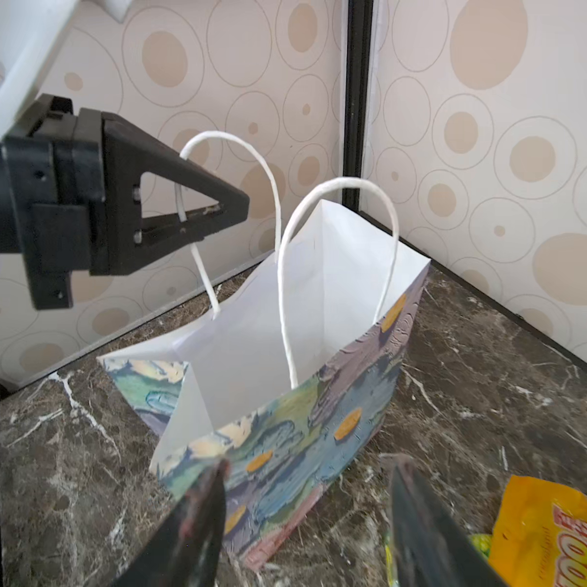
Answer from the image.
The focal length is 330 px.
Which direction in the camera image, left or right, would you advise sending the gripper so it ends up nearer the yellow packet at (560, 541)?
Right.
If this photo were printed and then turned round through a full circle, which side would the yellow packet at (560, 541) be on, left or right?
Right.
